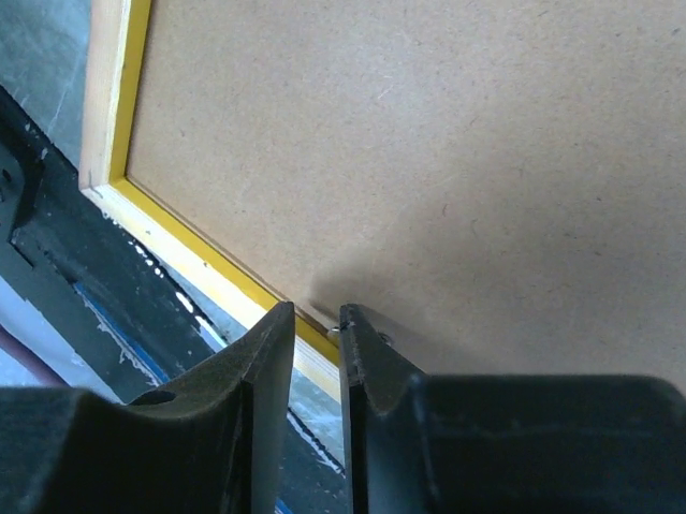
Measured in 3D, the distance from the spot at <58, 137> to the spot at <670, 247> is 8.9 in.
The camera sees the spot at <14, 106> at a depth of 8.1 in.
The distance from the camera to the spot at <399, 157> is 4.8 in.
